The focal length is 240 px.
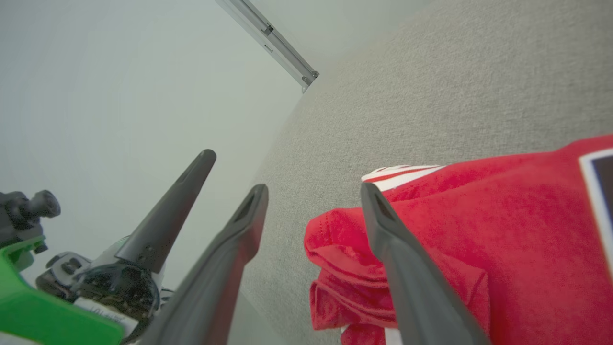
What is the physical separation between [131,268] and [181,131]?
69.8 cm

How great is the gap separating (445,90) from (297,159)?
216 millimetres

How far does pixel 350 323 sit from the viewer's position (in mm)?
151

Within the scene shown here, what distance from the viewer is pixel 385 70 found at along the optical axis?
322 mm

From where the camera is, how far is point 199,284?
2.51 inches

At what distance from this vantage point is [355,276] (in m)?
0.137

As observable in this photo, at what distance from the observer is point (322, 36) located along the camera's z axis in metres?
0.881

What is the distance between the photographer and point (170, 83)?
0.728m

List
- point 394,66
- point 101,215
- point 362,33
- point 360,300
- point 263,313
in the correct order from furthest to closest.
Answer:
1. point 362,33
2. point 101,215
3. point 394,66
4. point 263,313
5. point 360,300

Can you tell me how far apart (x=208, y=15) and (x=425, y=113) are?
0.871 meters

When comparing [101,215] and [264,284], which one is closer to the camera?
[264,284]

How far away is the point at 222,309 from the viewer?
6.3 centimetres

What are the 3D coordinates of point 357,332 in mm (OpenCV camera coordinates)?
(33, 103, 150)

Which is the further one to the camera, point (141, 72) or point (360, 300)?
point (141, 72)

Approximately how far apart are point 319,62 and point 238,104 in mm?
401

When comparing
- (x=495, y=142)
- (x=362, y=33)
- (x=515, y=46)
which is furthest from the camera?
(x=362, y=33)

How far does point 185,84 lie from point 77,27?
284mm

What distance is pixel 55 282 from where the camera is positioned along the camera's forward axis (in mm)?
144

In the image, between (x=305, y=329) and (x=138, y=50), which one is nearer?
(x=305, y=329)

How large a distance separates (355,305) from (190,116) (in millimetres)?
788

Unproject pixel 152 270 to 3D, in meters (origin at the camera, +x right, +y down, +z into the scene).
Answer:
(-0.093, 0.060, 0.141)

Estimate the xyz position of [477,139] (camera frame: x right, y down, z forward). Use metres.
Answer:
(0.122, -0.023, 0.166)

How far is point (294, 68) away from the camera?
3.385 feet
